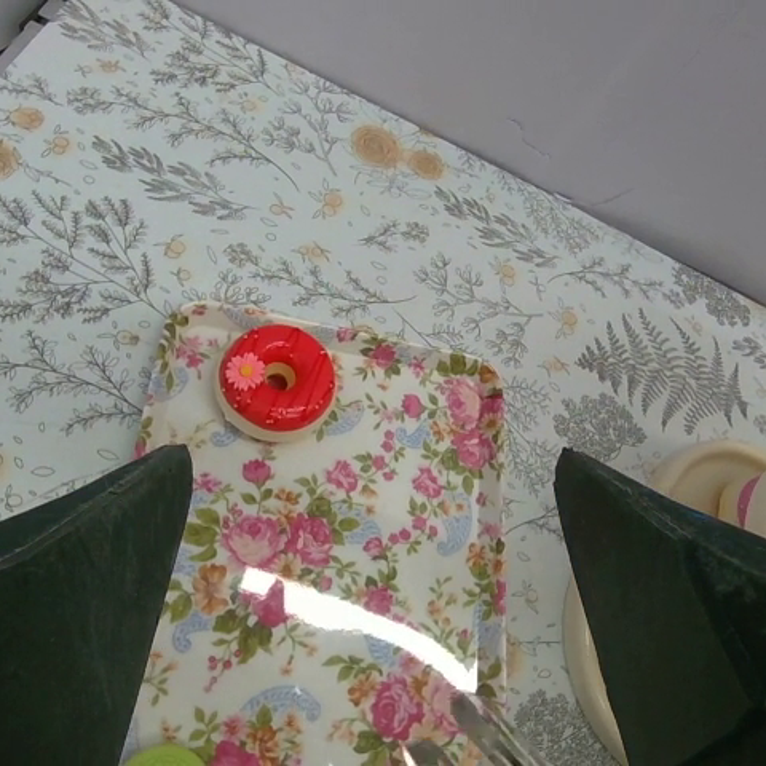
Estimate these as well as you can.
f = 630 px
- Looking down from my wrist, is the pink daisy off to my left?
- yes
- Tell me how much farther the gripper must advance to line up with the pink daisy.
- roughly 14.1 cm
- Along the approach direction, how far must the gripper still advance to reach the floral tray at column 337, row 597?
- roughly 4.9 cm
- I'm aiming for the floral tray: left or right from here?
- left
